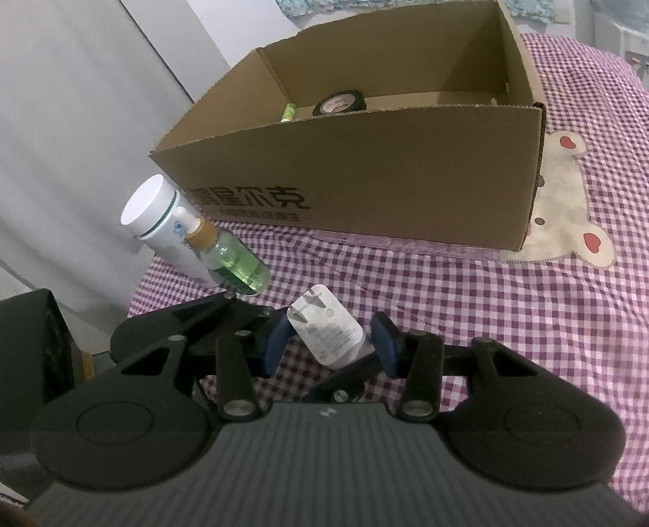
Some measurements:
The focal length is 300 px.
Q1. What's the z-distance of the surface at (x=575, y=274) from the camera? Answer in a sentence.
A1. The surface at (x=575, y=274) is at a depth of 16.6 cm.

Q2. Work out how far the surface at (x=310, y=438) is from the camera's viewpoint. Answer in a sentence.
A2. Looking through the camera, the surface at (x=310, y=438) is about 4.9 cm away.

Q3. Which object lies further away from the lens, the surface at (x=225, y=26) or the surface at (x=464, y=222)? Answer in a sentence.
A3. Between the surface at (x=225, y=26) and the surface at (x=464, y=222), the greater distance from the camera belongs to the surface at (x=225, y=26).

Q4. What's the camera's distance to the surface at (x=562, y=73)? Answer in a sentence.
A4. The surface at (x=562, y=73) sits 26.3 cm from the camera.

Q5. So how far away from us is the surface at (x=530, y=355) in this picture? Answer in a sentence.
A5. The distance from the camera to the surface at (x=530, y=355) is 15.6 cm.

Q6. How long would a straight line from the surface at (x=562, y=73) to the surface at (x=575, y=274) be? Answer in a sentence.
A6. The distance of the surface at (x=562, y=73) from the surface at (x=575, y=274) is about 30.6 cm.

Q7. Quick one: depth of the surface at (x=587, y=324)? Answer in a sentence.
A7. Along the camera's viewing axis, the surface at (x=587, y=324) is 14.5 cm out.

